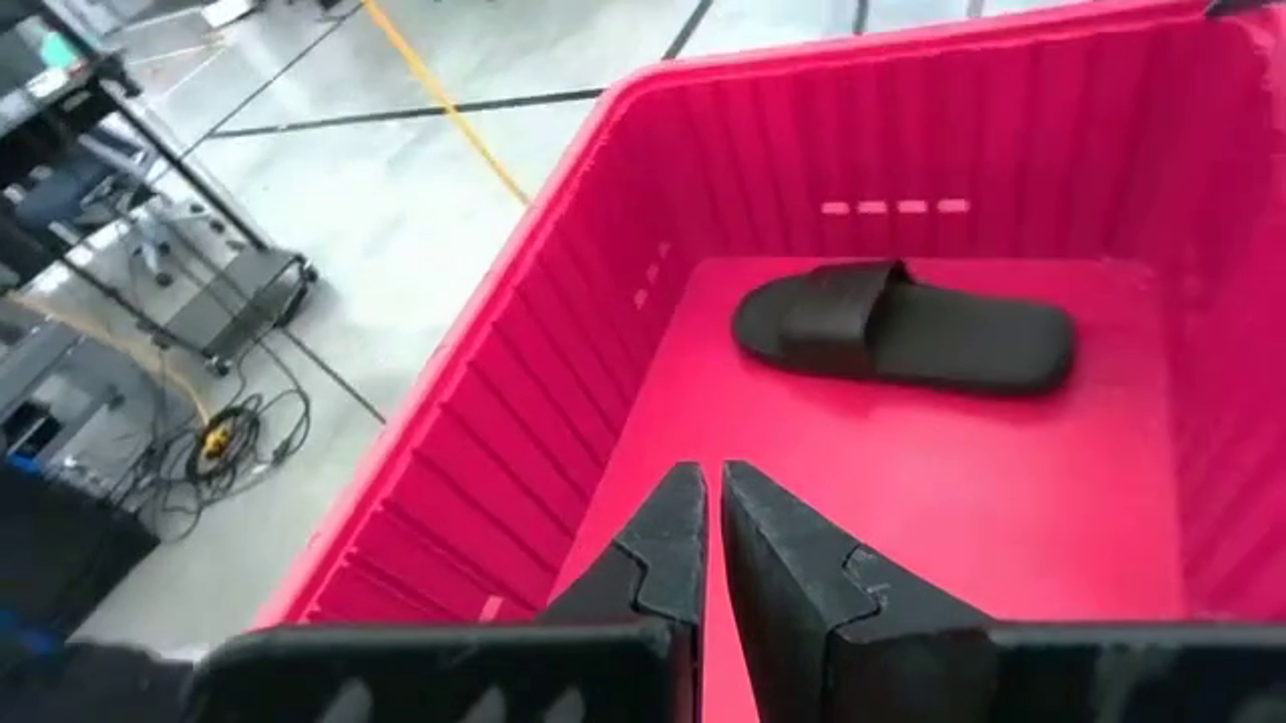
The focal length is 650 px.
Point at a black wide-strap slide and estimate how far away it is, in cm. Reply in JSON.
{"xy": [846, 320], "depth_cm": 49.3}
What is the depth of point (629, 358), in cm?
57.4
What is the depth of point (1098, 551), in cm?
39.2
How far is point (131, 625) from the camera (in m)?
1.848
